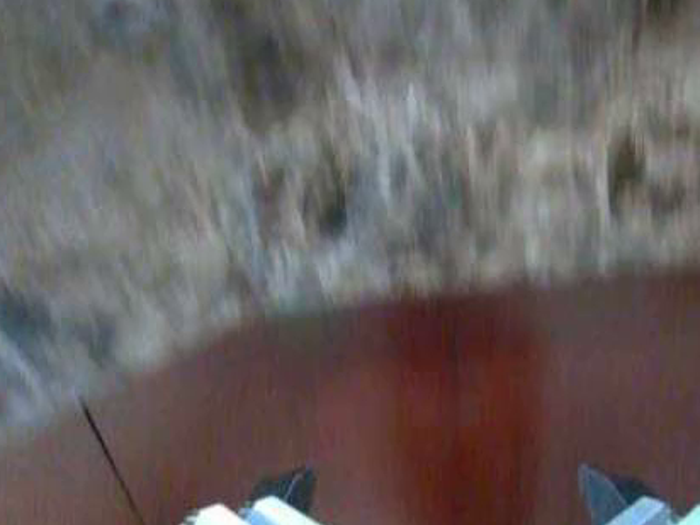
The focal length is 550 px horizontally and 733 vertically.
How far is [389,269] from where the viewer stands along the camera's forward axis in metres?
0.363

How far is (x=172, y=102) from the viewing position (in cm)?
29.2

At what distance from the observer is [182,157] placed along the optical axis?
12.08 inches

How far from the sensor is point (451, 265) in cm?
36.0

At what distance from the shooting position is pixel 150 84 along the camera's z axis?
0.290 metres

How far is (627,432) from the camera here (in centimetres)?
47.2

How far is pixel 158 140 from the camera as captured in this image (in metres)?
0.299

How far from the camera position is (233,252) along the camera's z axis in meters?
0.340

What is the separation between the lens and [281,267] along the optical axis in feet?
1.167

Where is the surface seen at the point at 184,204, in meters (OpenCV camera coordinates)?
(-0.090, -0.024, 0.320)

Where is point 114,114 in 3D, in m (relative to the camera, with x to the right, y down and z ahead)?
(-0.112, -0.053, 0.285)
